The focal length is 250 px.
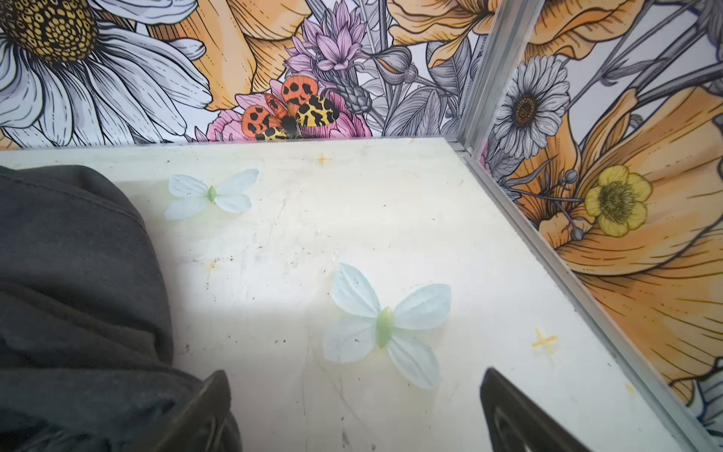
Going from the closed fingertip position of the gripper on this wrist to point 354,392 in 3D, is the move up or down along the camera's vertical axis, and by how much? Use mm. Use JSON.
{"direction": "down", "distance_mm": 44}

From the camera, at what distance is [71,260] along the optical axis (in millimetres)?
168

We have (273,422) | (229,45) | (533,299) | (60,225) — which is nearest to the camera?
(273,422)

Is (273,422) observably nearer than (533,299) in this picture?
Yes

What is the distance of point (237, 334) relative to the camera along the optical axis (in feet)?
0.622

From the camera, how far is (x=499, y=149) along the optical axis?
0.408m

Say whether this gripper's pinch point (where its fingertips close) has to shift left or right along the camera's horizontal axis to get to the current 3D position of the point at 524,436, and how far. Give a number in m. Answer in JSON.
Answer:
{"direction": "right", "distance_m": 0.048}

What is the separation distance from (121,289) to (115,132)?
0.353 metres

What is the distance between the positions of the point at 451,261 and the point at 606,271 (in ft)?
0.578

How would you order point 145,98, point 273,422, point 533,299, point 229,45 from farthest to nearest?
1. point 145,98
2. point 229,45
3. point 533,299
4. point 273,422

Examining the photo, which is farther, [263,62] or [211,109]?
[211,109]

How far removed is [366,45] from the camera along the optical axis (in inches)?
13.91

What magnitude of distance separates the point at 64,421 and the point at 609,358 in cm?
31.5

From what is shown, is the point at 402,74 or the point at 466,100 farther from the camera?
the point at 466,100

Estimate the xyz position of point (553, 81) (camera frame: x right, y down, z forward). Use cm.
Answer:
(24.5, -18.1, 31.0)

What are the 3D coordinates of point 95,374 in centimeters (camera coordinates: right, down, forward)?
(-10.1, 4.9, 9.9)

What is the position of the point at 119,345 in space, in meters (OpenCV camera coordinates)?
(-0.115, 0.048, 0.123)

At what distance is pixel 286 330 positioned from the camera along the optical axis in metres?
0.193

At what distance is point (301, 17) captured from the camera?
32.3 centimetres

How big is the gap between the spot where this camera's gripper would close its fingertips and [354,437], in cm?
8.4

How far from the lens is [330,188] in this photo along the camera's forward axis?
1.024 feet

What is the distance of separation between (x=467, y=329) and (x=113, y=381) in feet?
0.693

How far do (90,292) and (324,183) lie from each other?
226mm

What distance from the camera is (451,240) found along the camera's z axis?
263 millimetres

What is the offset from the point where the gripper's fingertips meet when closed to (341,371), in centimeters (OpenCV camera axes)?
(-0.8, 3.5, 8.2)

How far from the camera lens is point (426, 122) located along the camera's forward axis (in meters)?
0.445

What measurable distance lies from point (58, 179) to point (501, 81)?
530 mm
